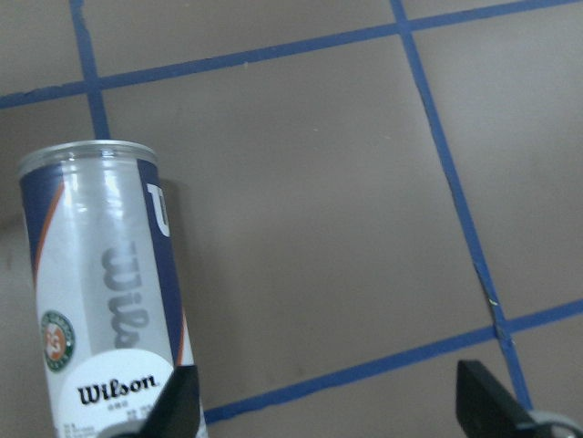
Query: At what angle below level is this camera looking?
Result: 79°.
